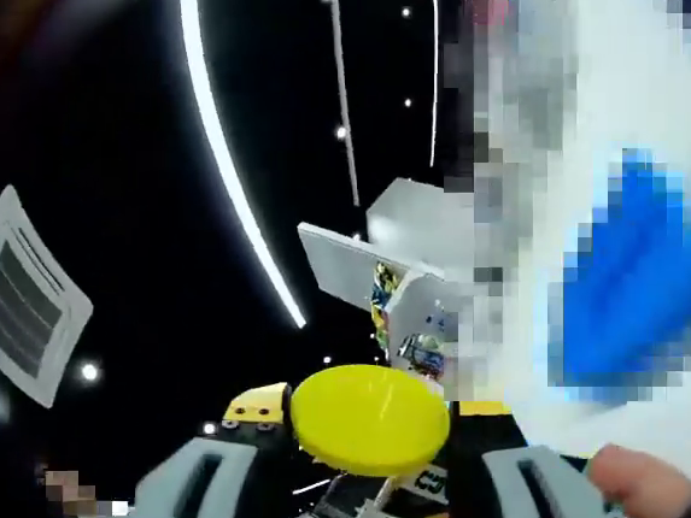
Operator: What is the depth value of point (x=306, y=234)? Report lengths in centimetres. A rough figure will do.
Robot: 171 centimetres.
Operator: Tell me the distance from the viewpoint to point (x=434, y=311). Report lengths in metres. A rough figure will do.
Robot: 1.39 metres.
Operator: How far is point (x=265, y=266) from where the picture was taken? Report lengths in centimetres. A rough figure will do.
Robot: 224 centimetres.
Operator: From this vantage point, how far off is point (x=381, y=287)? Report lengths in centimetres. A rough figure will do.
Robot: 137 centimetres.
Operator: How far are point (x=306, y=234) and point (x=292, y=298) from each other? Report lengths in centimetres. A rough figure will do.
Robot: 115 centimetres.
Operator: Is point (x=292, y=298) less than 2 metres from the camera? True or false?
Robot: False.
